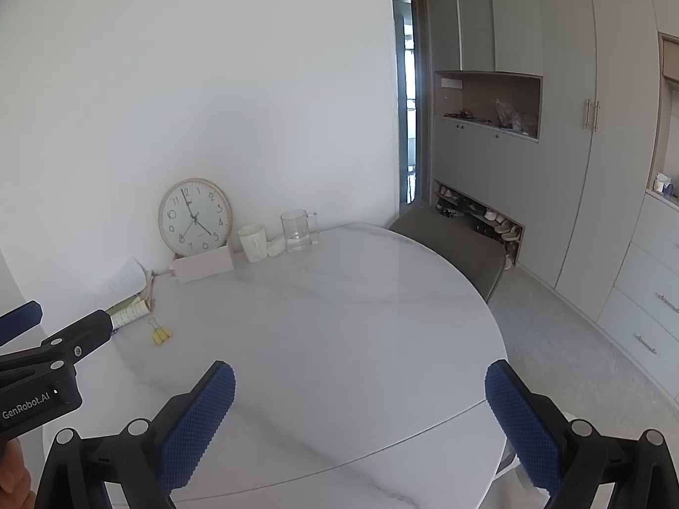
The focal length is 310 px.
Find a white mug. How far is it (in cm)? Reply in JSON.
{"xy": [251, 235], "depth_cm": 85.7}
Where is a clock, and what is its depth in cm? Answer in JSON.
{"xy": [196, 216], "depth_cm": 82.8}
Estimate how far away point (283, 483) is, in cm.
38.5
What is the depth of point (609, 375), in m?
1.20
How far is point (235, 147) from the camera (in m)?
0.81
